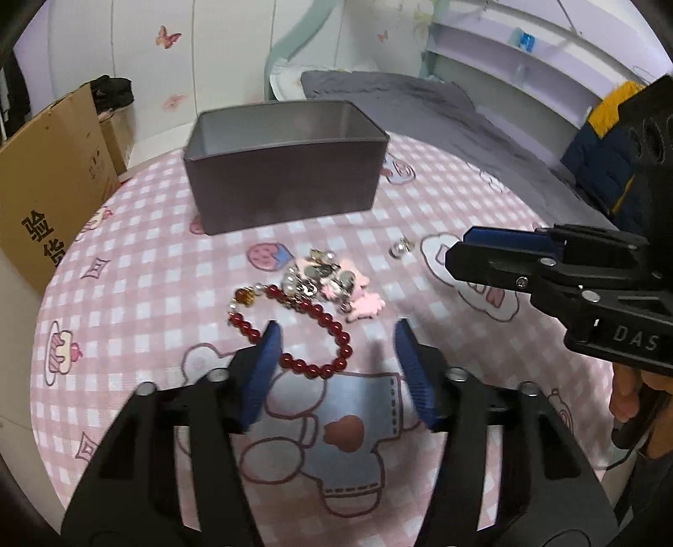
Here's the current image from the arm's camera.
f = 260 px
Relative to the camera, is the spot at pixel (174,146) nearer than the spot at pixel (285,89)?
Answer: Yes.
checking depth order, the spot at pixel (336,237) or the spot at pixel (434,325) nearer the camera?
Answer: The spot at pixel (434,325).
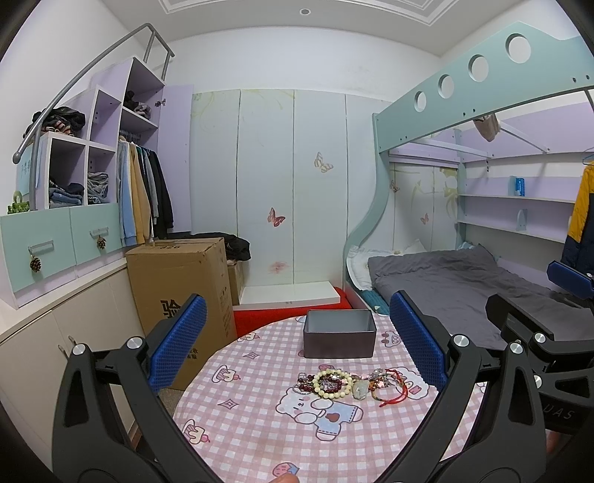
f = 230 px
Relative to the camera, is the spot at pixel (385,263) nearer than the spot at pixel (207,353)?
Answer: No.
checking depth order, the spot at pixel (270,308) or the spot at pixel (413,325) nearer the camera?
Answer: The spot at pixel (413,325).
